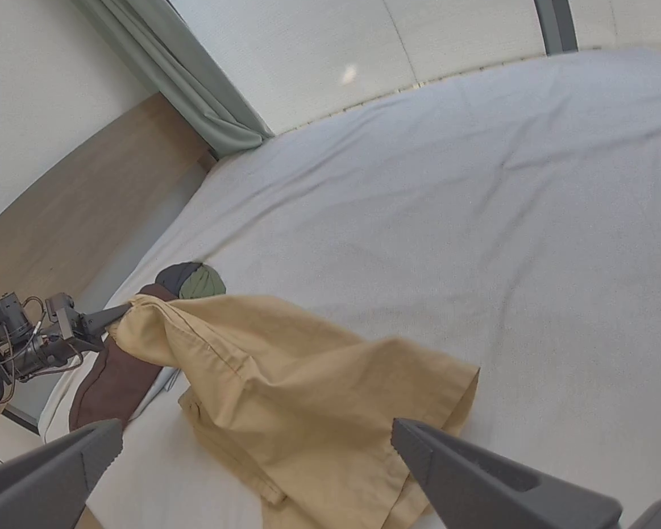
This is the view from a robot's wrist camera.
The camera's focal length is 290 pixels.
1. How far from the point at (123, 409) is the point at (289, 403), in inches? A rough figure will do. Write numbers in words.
Sixteen inches
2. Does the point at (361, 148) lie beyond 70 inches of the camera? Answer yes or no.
No
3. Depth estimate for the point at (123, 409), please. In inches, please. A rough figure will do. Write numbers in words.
Seventeen inches
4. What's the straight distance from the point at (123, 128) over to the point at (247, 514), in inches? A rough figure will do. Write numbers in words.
Fifty-four inches
